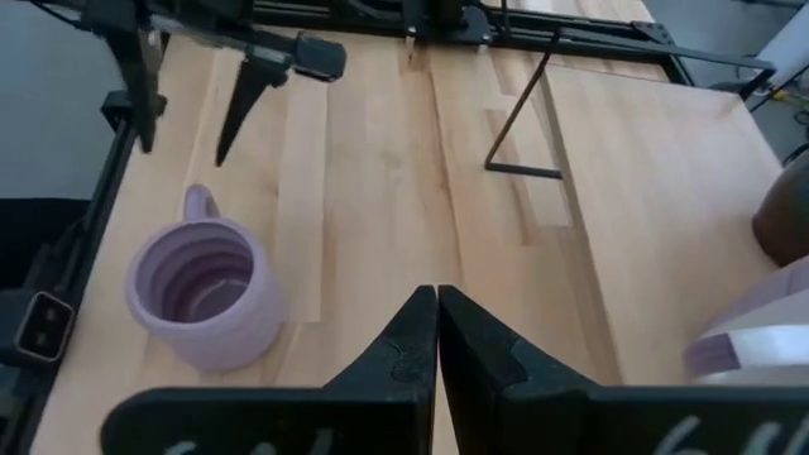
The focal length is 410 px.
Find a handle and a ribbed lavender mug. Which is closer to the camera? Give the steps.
Handle: pixel (200, 207), depth ≈ 28.8 cm
Ribbed lavender mug: pixel (204, 298), depth ≈ 32.4 cm
Depths: 28.8 < 32.4
Answer: handle
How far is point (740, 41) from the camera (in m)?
2.381
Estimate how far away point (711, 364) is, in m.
0.172
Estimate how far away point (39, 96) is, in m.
1.483
